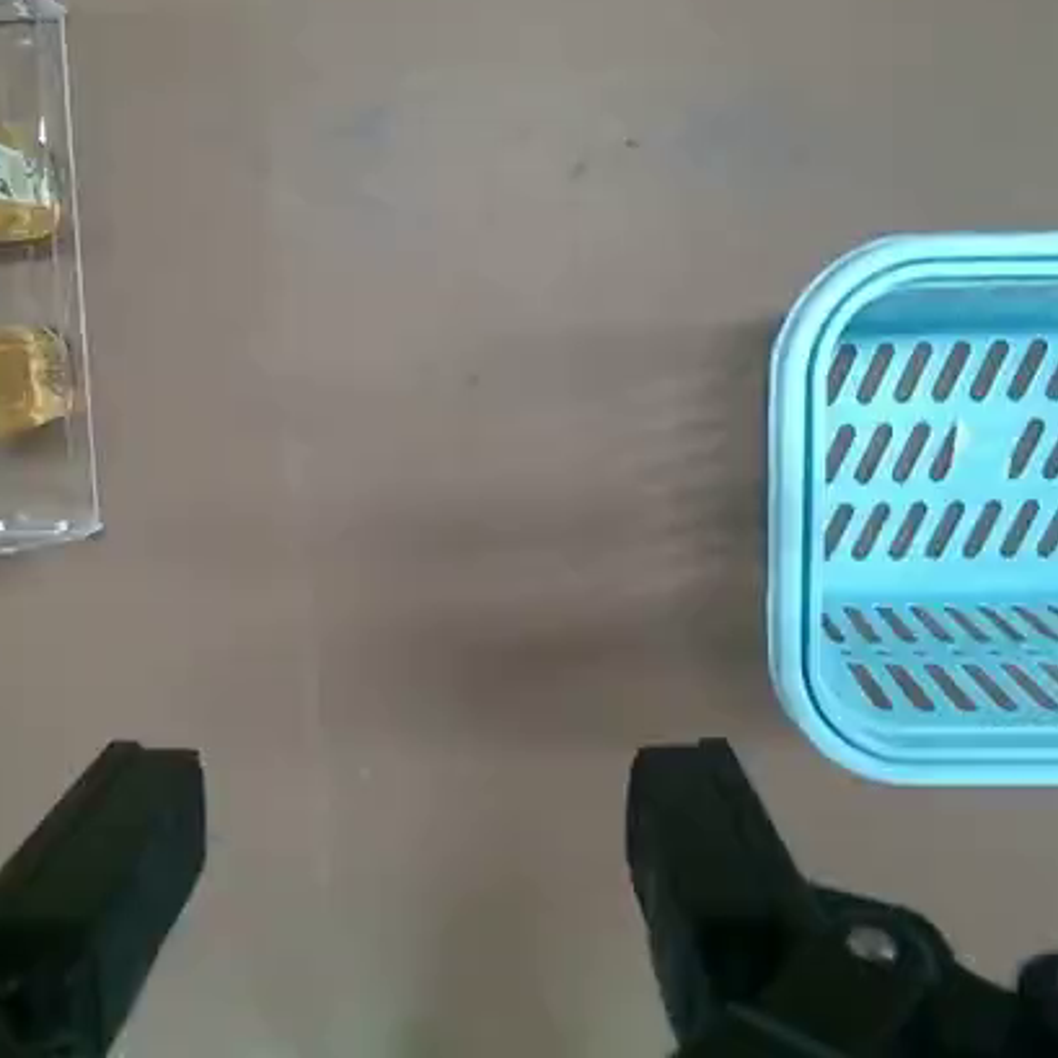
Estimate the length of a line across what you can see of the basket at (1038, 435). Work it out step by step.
Real size ~ 23.1 cm
Opposite edges: (1037, 234), (1037, 782)
Apparent size = 782 - 234 = 548 px
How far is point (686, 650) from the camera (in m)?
0.613
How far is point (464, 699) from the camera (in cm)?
62.4
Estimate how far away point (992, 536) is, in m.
0.591
